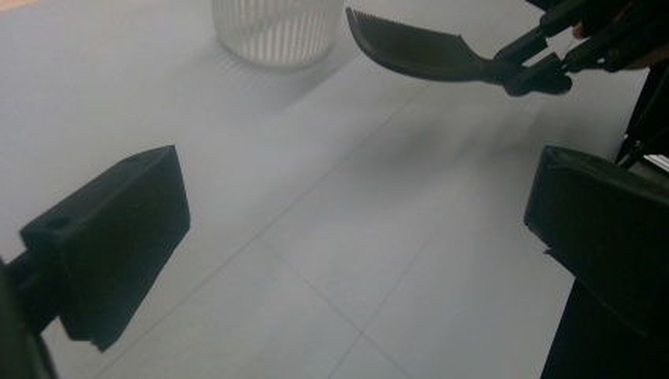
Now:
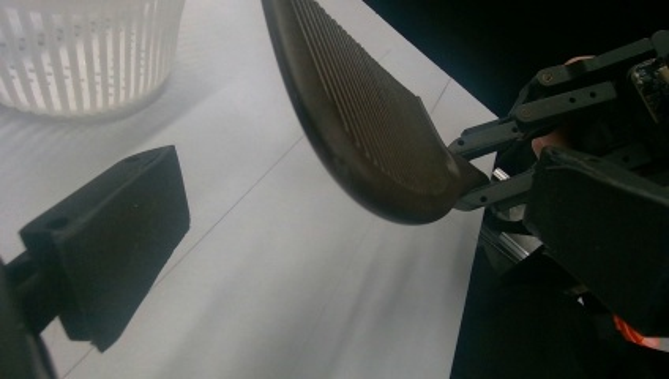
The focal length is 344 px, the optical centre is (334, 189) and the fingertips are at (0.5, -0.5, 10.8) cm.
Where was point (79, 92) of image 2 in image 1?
[280, 50]
